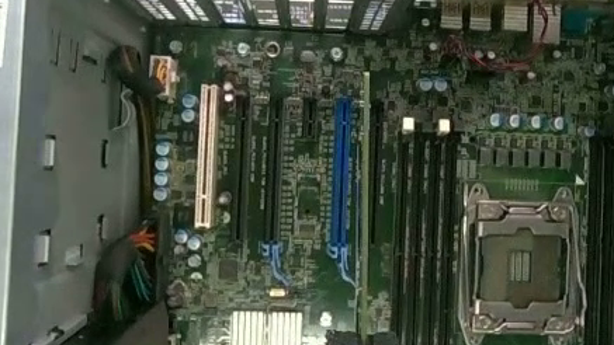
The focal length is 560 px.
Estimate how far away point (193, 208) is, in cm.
34.0
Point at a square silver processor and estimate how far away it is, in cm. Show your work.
Location: (520, 253)
Edges: (521, 202), (521, 333)
Apparent size = 333 - 202 = 131 px
Actual size ≈ 8.2 cm
Distance = focal length × actual size / apparent size = 560 × 8.2 / 131 = 35.1 cm
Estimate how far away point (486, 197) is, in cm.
35.0
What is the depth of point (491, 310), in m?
0.34
